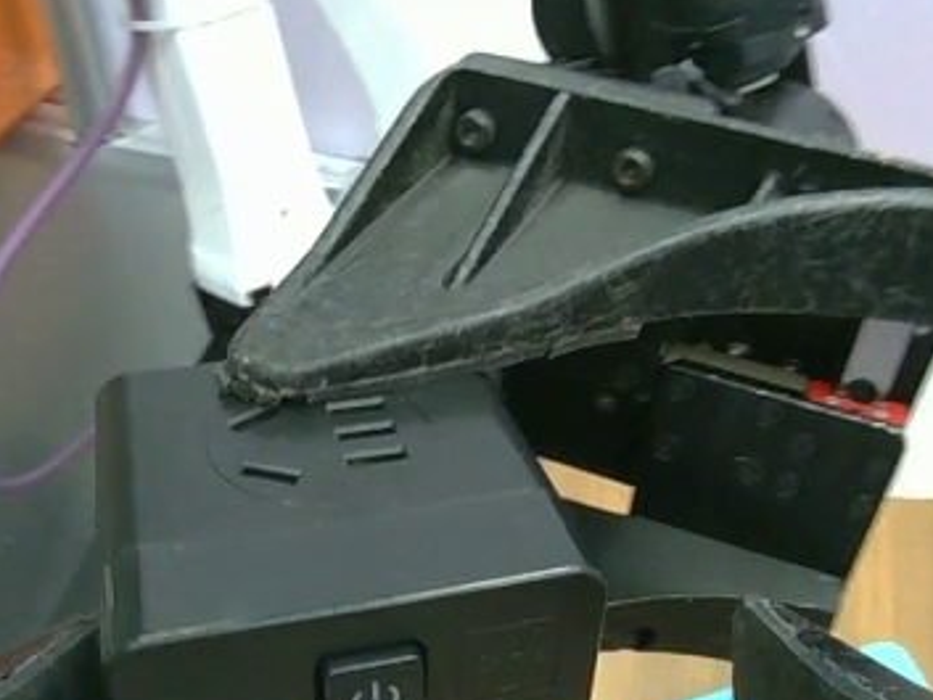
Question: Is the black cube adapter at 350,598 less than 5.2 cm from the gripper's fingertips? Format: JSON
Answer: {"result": true}

